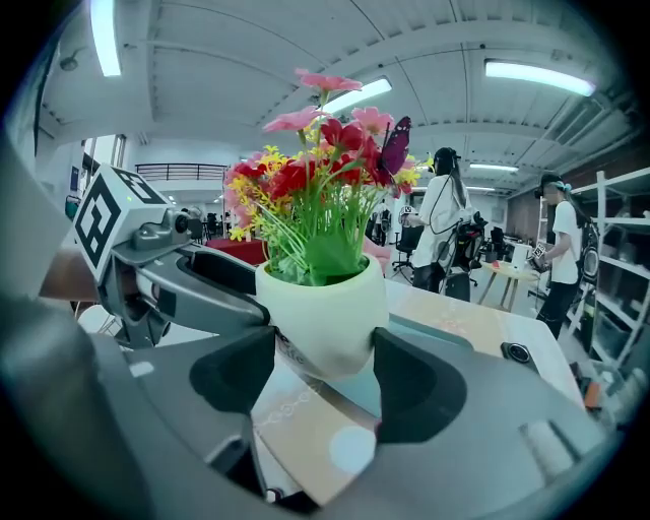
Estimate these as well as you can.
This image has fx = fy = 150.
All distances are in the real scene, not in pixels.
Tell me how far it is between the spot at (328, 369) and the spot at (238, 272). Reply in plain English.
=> About 135 millimeters, straight-line.
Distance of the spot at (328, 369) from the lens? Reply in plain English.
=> Looks like 89 millimeters.
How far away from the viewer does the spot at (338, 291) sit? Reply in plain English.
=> Around 81 millimeters.
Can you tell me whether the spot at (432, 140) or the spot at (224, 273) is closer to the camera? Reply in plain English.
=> The spot at (224, 273) is closer.
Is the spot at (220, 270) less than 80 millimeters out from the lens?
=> No.
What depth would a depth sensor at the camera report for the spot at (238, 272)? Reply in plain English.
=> Depth: 159 millimeters.
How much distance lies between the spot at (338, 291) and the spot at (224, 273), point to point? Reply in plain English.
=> My estimate is 142 millimeters.
